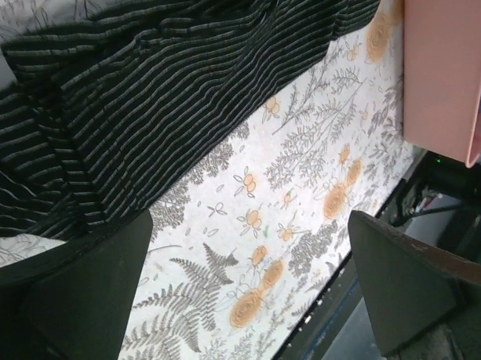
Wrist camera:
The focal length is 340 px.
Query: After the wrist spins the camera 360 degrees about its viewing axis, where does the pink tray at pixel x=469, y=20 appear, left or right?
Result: Right.
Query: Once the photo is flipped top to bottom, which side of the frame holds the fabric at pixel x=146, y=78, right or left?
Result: Left.
